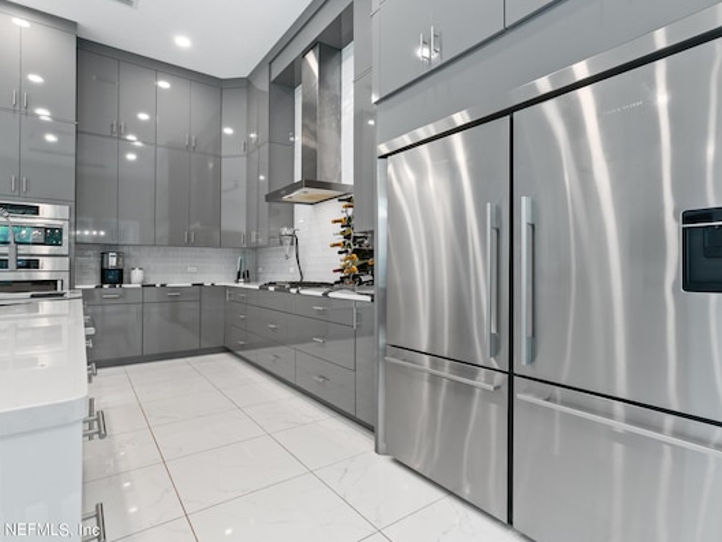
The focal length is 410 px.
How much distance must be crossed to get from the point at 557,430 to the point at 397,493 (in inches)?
33.9

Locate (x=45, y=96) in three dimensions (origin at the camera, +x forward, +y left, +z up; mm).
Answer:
(3989, 2925, 1633)

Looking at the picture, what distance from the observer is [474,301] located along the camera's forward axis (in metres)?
1.70

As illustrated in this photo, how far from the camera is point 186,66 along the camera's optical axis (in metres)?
4.85

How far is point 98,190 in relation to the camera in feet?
14.7

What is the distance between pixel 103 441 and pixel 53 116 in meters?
3.18

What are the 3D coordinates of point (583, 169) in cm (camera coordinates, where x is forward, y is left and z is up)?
(132, -75, 34)

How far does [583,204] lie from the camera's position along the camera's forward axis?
4.33 feet

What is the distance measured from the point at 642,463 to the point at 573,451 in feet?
0.69

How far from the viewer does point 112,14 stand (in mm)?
3875

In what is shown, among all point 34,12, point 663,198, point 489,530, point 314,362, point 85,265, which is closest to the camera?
point 663,198

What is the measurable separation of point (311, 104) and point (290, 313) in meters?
2.05

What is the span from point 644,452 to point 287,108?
4702 mm

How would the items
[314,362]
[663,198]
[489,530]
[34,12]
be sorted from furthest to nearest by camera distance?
1. [34,12]
2. [314,362]
3. [489,530]
4. [663,198]

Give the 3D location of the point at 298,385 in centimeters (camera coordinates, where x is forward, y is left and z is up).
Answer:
(335, 49, -92)

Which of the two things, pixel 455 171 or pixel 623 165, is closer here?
pixel 623 165

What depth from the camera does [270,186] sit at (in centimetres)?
468

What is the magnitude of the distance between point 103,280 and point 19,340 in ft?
13.5

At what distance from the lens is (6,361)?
2.72ft

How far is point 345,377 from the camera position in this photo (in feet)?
8.95

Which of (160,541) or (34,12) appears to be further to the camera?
(34,12)

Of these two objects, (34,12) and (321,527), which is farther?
(34,12)

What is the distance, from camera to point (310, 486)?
198cm
